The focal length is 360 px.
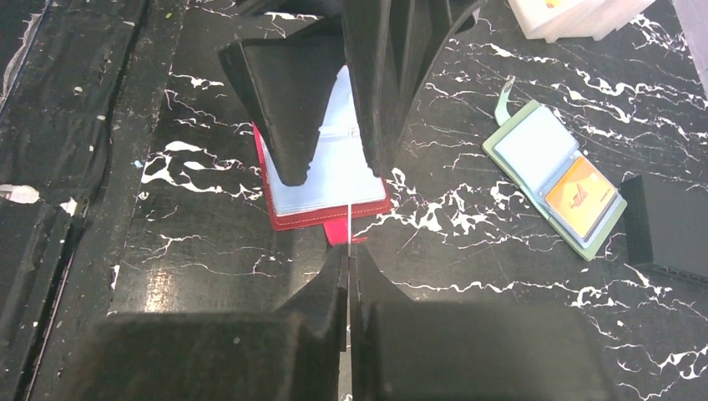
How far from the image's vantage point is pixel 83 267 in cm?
24.7

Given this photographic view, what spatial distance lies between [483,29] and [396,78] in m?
0.35

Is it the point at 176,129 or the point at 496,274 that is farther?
the point at 496,274

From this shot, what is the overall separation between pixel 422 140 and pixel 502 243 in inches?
4.92

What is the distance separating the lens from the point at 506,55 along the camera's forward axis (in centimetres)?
43.3

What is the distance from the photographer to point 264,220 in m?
0.29

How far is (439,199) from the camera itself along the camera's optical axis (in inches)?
13.38

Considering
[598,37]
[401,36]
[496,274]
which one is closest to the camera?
[401,36]

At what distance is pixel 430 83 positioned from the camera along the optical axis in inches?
15.11

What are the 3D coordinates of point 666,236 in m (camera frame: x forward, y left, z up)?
(0.373, -0.326, -0.034)

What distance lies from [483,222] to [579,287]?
117 millimetres

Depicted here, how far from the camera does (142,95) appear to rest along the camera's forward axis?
295 mm

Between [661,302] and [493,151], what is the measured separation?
240 millimetres

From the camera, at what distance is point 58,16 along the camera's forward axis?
295mm

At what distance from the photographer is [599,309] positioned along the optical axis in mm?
351

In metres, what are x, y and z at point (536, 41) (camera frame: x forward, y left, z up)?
(0.459, -0.233, 0.208)

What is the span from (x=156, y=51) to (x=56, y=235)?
170 mm

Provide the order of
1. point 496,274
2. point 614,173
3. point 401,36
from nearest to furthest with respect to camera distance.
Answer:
point 401,36, point 496,274, point 614,173

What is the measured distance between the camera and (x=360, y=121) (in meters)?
0.15

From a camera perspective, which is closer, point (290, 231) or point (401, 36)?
point (401, 36)

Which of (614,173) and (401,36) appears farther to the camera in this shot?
(614,173)

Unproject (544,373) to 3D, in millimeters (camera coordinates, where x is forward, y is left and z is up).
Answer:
(33, -17, -15)
